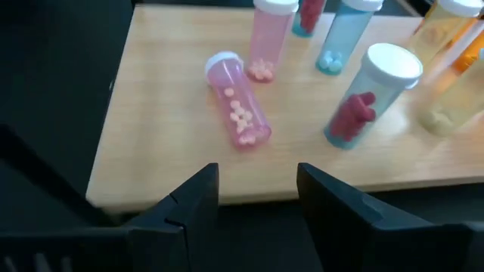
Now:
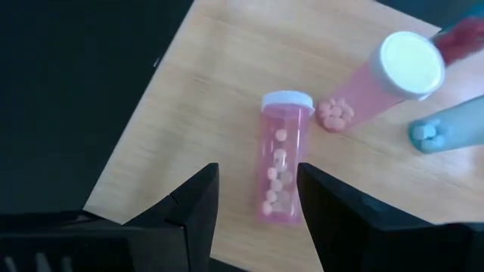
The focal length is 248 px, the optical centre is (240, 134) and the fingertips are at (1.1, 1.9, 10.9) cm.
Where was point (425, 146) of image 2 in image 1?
[332, 69]
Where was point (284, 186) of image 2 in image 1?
[248, 121]
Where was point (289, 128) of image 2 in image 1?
[233, 83]
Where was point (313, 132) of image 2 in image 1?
[252, 86]
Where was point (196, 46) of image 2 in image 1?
[139, 65]
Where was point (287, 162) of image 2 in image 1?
[243, 106]
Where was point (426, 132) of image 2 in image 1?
[327, 59]
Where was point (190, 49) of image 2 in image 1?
[136, 68]
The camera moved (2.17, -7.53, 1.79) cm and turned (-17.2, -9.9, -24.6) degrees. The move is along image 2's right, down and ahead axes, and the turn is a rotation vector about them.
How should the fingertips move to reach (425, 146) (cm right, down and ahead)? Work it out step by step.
Same point in image 1: (332, 69)
Lens distortion: small
Corrected for the turn = (332, 69) rotated by (17.2, 9.9, 24.6) degrees = (440, 39)
Shift in y = 39 - 146 = -107 px
Pixels from centre = 39 - 134 = -95 px
Depth = (focal length · move down - pixels from centre · move ahead) / shift = (248 · (-7.53) - (-95) · 1.79) / (-107) = (-1867.44 - (-170.05)) / (-107) = -1697.39 / (-107) = 15.9 cm
Right of the camera ≈ 12.1 cm
Down from the camera ≈ 0.8 cm
From the fingertips = (right, down, depth) - fingertips = (12.1, 0.8, 15.9) - (1.1, 1.9, 10.9) = (11.0, -1.1, 5.0) cm
Between the fingers? no
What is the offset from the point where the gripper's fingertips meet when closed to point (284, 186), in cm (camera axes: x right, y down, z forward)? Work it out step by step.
Same point in image 1: (248, 121)
Lens distortion: small
Corrected for the turn = (248, 121) rotated by (17.2, 9.9, 24.6) degrees = (314, 59)
Shift in y = 59 - 186 = -127 px
Pixels from centre = 59 - 134 = -75 px
Depth = (focal length · move down - pixels from centre · move ahead) / shift = (248 · (-7.53) - (-75) · 1.79) / (-127) = (-1867.44 - (-134.25)) / (-127) = -1733.19 / (-127) = 13.6 cm
Right of the camera = (x - centre x) · depth / focal length = (284 - 240) · 13.6 / 248 = 2.4 cm
Down from the camera = (y - centre y) · depth / focal length = (186 - 134) · 13.6 / 248 = 2.9 cm
From the fingertips = (right, down, depth) - fingertips = (2.4, 2.9, 13.6) - (1.1, 1.9, 10.9) = (1.3, 1.0, 2.7) cm
Between the fingers? no
